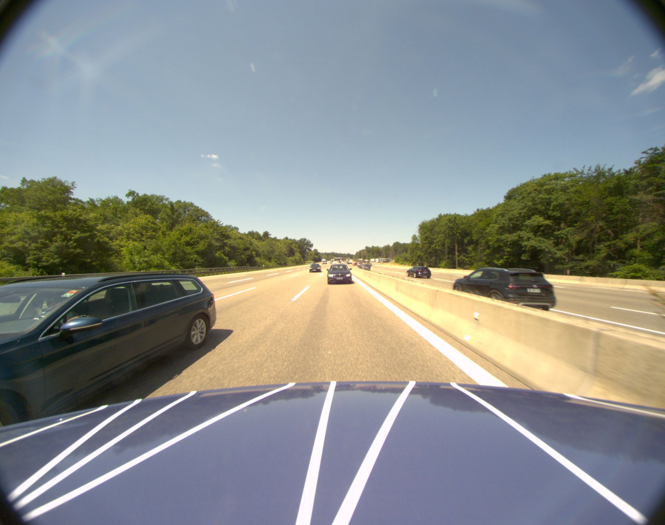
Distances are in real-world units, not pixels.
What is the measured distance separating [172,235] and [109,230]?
1067 cm

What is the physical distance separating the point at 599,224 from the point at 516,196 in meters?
22.5

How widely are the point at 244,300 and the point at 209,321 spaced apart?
21.5 ft

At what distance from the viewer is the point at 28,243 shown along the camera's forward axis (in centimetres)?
2001

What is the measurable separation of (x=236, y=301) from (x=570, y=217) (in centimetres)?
6881

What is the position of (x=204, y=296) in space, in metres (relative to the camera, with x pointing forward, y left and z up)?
(4.95, 2.73, -0.66)

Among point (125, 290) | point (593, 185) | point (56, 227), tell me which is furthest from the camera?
point (593, 185)

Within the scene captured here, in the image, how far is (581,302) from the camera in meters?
5.60

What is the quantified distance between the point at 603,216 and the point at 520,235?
12677mm

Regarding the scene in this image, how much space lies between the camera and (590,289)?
553 cm

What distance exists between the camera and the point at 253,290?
14.8 m

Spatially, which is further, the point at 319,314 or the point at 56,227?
the point at 56,227

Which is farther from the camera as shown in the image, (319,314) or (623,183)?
(623,183)

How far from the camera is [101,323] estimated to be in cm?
302

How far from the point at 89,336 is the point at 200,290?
2.50 m

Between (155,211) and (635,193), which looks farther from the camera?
(155,211)

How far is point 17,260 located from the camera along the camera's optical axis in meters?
19.5

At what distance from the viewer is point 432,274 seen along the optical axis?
25.0 meters

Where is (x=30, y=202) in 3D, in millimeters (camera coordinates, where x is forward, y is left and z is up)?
(55350, 71787, 14843)

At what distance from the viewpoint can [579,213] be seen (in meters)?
49.4

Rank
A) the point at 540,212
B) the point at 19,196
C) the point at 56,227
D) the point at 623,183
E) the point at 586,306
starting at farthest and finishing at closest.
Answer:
the point at 19,196 > the point at 540,212 > the point at 623,183 > the point at 56,227 > the point at 586,306

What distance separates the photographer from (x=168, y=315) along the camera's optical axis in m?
3.70

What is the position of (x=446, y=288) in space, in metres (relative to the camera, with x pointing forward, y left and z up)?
(16.92, -8.18, -1.72)
